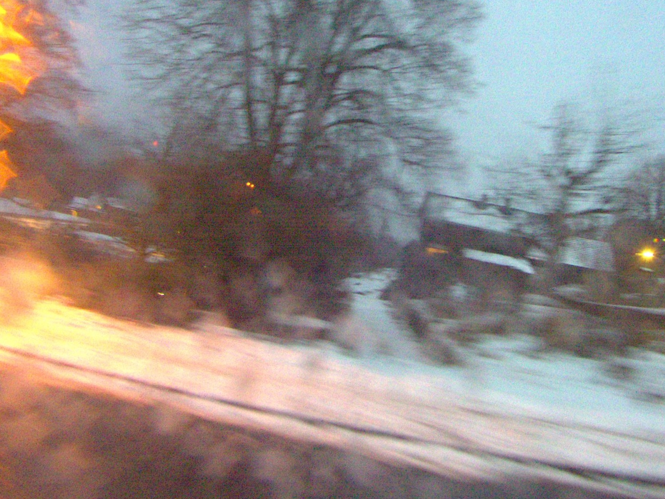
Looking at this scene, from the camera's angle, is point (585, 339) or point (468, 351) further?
point (468, 351)

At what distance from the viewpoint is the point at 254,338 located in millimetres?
7315

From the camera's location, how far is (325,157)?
862cm

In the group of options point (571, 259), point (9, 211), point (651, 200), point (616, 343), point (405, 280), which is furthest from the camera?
point (571, 259)

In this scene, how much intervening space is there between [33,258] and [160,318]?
4.78 meters

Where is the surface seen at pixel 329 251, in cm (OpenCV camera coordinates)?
(-5, 4, 858)

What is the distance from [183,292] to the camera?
8.15 meters

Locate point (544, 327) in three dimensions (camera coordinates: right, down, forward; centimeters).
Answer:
(411, 146, 865)

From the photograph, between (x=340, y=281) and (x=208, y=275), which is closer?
(x=208, y=275)

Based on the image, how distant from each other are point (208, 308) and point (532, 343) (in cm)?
588

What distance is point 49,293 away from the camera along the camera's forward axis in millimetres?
9610

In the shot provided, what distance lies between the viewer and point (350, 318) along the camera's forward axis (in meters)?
8.84

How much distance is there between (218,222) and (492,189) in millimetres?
10687

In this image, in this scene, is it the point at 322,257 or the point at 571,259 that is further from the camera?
the point at 571,259

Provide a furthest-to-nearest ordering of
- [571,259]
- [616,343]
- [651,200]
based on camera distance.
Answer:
[571,259]
[651,200]
[616,343]

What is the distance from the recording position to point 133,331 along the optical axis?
7.29 metres

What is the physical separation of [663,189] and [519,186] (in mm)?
7339

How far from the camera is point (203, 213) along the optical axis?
26.6ft

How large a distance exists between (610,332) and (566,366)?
1.28 meters

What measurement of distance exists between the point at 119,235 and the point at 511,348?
730 centimetres

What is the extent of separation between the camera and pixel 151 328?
25.1 ft

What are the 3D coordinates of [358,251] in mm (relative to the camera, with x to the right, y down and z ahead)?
(492, 32, 8702)

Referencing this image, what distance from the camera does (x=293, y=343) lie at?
717 centimetres
